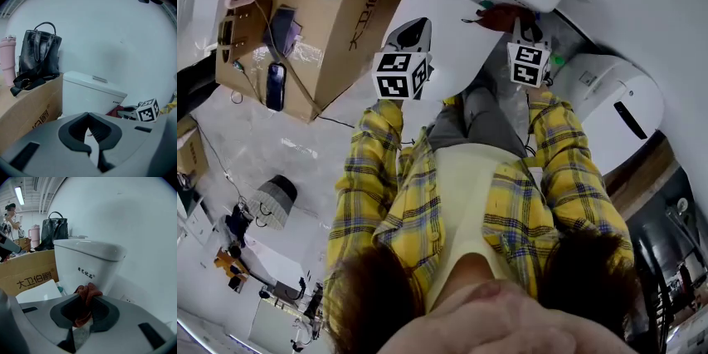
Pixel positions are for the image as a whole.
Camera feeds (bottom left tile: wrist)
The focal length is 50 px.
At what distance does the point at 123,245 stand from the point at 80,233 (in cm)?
33.8

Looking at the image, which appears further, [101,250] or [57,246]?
[57,246]

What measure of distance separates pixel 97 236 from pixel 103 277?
0.284 meters

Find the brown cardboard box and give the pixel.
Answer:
(28,275)

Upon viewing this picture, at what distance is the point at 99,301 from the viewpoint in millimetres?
67

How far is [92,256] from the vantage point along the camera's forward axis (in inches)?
3.98

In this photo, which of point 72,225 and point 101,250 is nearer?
point 101,250

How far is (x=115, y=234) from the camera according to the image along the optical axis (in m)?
0.227

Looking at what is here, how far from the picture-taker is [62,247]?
161 millimetres

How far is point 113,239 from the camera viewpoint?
0.239 meters

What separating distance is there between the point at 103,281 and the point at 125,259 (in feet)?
0.649

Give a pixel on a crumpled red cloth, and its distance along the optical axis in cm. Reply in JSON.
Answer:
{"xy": [86, 292], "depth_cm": 9.5}

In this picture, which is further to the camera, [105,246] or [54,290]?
[54,290]

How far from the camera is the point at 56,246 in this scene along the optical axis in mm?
218

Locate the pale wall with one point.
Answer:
(142, 229)

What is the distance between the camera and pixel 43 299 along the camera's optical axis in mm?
206

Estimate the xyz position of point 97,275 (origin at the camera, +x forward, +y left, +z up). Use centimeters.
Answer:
(10.3, -1.9, -2.1)

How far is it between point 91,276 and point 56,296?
276mm

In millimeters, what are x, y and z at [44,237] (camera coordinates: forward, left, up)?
(342, 389, 256)

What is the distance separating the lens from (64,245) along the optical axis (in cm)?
14.7
